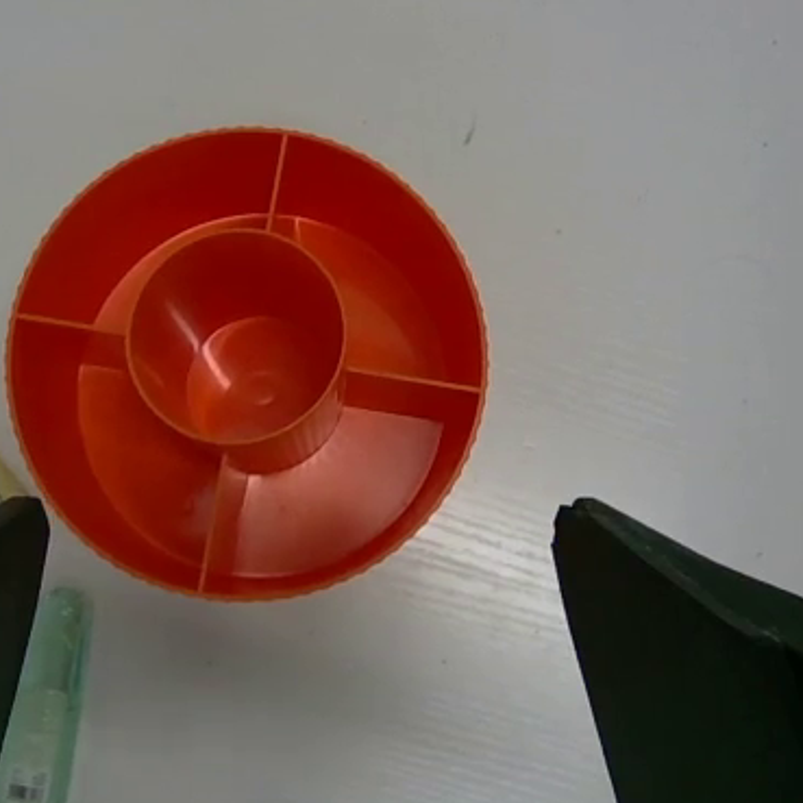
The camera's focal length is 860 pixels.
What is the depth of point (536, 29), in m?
0.380
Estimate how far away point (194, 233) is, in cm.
31.4
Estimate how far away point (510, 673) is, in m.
0.332
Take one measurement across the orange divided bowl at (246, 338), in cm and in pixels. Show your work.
Physical span ≈ 14.7 cm
Edges: (7, 363), (486, 363)
Span in the image = 486 - 7 = 479 px
